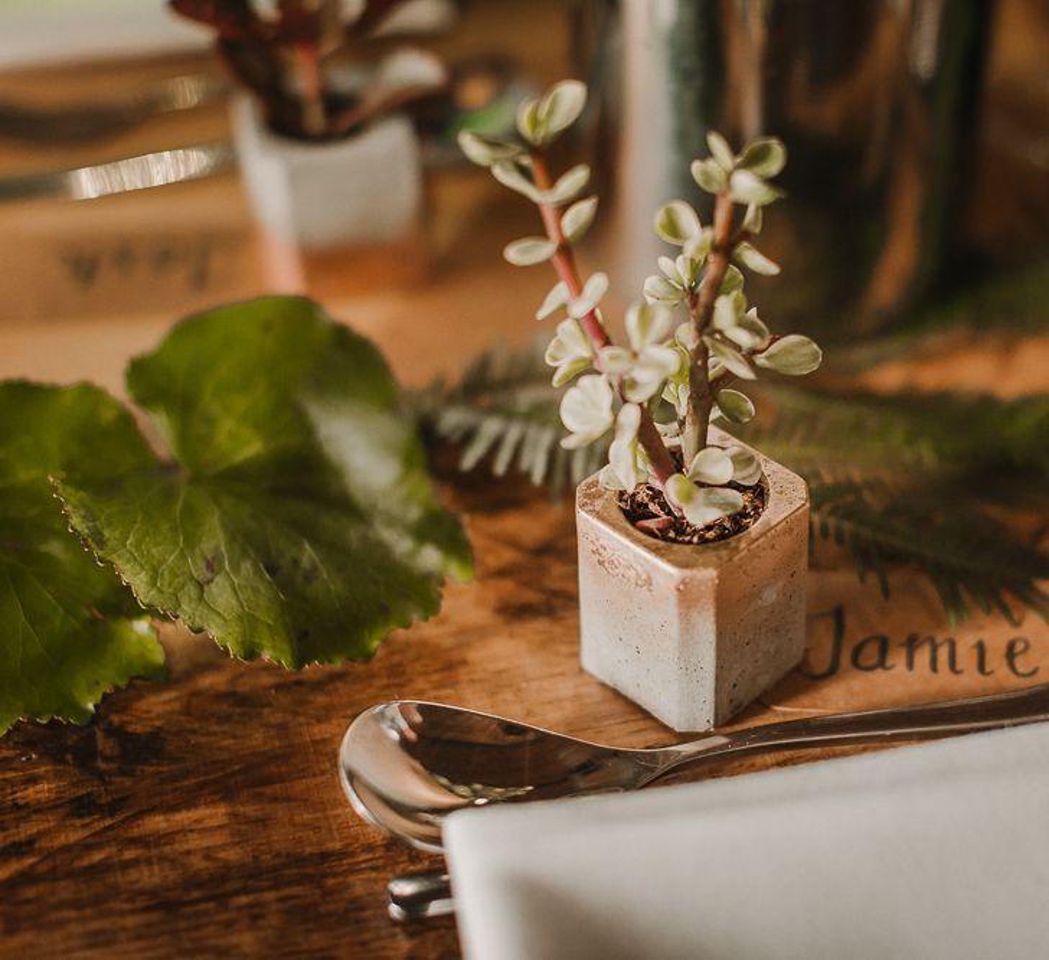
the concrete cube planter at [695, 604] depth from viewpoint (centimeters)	35
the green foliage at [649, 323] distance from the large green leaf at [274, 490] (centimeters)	11
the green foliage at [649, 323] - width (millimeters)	68
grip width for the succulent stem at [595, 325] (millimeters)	3
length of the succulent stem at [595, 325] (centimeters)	7
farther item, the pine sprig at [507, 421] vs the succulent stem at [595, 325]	pine sprig
